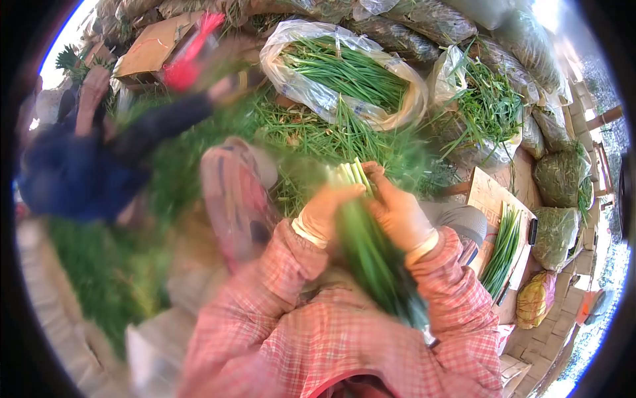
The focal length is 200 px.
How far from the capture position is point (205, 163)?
0.298 metres

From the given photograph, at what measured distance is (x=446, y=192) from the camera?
70.6 centimetres

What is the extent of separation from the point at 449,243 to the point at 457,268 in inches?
1.77

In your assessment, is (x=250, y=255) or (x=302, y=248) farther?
(x=250, y=255)

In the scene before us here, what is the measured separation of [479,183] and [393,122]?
34.5 centimetres

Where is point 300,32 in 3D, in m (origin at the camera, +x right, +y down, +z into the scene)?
(-0.085, -0.564, 0.512)

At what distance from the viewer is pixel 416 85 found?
59.0cm

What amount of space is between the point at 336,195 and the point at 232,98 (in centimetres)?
73.4

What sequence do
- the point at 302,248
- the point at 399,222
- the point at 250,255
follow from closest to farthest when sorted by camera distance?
the point at 399,222
the point at 302,248
the point at 250,255

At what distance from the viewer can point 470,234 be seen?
33.6 cm

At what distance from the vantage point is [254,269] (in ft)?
0.965

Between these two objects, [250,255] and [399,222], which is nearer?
[399,222]

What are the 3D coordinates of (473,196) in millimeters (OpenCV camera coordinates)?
(434, -11, 484)

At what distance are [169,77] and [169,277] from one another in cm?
81.5

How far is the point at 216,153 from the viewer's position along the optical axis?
298mm

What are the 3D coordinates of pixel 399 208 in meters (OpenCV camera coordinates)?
(0.096, 0.012, 0.249)

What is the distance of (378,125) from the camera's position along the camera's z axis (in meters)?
0.632

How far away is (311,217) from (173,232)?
728 millimetres

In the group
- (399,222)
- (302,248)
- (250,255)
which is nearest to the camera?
(399,222)

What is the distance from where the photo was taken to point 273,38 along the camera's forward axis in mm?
527

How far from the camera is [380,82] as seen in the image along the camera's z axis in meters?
0.651

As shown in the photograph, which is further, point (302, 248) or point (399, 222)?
point (302, 248)

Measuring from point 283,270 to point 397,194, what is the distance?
19.0cm
